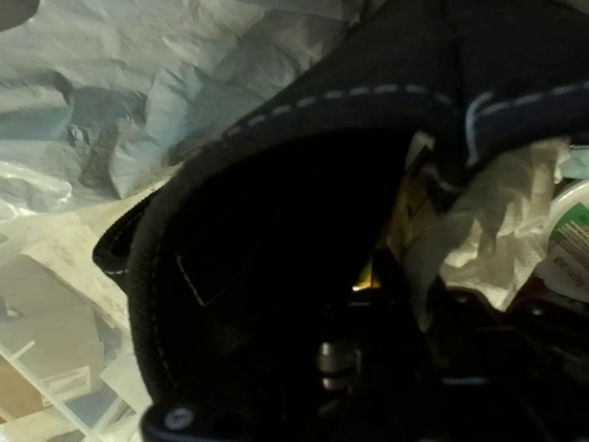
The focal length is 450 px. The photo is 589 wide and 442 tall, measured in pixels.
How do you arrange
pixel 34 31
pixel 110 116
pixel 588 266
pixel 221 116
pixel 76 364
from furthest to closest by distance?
pixel 76 364
pixel 588 266
pixel 221 116
pixel 110 116
pixel 34 31

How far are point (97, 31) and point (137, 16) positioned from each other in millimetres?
22

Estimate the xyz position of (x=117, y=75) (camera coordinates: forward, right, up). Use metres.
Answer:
(0.255, -0.097, 0.080)

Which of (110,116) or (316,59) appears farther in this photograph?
(316,59)

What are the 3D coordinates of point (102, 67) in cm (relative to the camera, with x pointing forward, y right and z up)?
(24.9, -10.2, 8.2)

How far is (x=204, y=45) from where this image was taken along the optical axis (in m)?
0.27

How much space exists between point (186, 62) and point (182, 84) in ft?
0.04

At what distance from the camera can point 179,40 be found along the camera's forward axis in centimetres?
26.3

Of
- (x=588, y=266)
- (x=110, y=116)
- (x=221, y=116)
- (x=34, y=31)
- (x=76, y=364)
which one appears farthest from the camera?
(x=76, y=364)

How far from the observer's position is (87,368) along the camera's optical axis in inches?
38.39

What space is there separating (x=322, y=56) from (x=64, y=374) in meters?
0.90

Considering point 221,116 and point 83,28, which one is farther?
point 221,116

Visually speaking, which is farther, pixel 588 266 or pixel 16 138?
pixel 588 266

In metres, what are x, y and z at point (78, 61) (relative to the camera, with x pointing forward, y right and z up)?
(0.241, -0.111, 0.083)

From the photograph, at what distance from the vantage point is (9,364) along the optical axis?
0.91 meters

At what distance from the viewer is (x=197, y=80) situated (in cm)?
27.5

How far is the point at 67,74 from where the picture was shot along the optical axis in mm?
241

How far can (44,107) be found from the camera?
9.28 inches

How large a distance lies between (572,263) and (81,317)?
949 millimetres

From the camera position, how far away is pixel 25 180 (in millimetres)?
235

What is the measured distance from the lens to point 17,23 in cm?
22.1

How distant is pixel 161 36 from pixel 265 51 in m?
0.07

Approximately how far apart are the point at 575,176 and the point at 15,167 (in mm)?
297
